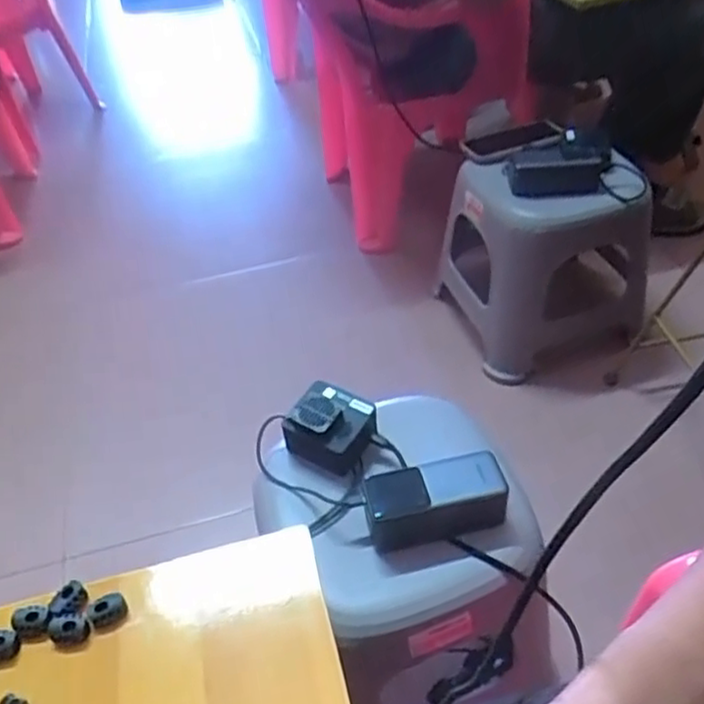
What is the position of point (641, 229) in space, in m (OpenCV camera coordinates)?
(0.444, -0.187, 1.060)

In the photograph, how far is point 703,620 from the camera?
1.011 ft

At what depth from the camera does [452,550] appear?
64.4 cm

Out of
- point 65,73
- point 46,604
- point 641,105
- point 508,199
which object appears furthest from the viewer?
point 65,73

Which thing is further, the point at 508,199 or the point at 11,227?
the point at 11,227

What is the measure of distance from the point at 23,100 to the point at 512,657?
5.645 ft

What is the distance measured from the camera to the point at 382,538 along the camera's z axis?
632 mm

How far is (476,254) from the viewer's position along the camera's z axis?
135.1 centimetres

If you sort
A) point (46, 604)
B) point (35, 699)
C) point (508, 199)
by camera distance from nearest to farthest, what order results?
point (35, 699) < point (46, 604) < point (508, 199)

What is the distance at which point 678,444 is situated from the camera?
1212 mm

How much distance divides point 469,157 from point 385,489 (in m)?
0.693

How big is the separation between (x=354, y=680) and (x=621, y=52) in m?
1.145

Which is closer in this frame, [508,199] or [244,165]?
[508,199]

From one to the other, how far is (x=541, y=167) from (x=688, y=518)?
66.5cm

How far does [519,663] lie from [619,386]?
0.548 m

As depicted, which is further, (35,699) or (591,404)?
(591,404)

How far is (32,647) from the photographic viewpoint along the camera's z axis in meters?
0.400

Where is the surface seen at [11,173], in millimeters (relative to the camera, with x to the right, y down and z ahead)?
(-830, -435, 1685)

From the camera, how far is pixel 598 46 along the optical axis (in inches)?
47.78

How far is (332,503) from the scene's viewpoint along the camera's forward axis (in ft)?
2.202

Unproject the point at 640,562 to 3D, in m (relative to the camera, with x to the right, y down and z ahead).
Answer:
(0.503, 0.368, 1.206)

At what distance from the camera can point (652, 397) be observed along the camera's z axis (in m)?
1.137

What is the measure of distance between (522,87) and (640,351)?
507 mm
